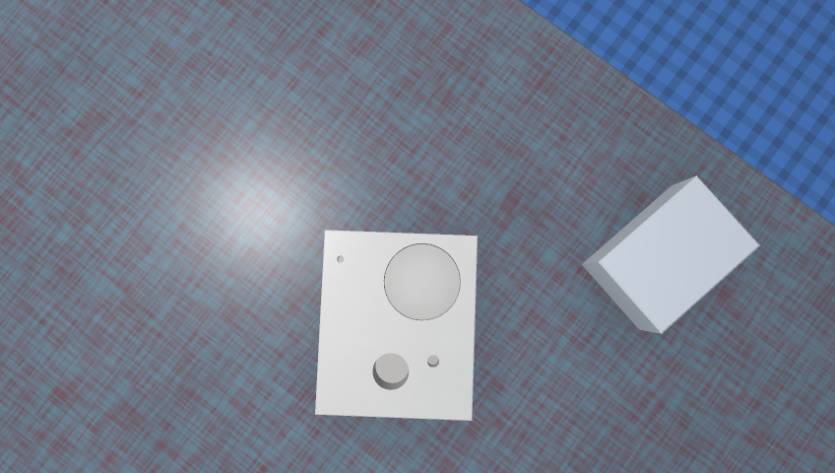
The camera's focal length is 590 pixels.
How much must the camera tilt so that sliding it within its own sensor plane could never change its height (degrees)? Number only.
5
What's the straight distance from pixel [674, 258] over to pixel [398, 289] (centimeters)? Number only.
16.3
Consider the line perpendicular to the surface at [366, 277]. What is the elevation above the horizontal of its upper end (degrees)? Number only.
90
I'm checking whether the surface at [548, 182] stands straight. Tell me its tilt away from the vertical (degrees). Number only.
90
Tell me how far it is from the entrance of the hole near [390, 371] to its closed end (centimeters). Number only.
2.5
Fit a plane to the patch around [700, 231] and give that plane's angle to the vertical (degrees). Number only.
90
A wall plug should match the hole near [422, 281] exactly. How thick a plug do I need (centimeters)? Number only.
4.6
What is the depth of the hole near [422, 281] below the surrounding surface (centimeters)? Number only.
0.9
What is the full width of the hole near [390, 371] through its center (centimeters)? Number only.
2.1
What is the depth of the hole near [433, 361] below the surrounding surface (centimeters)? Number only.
1.2
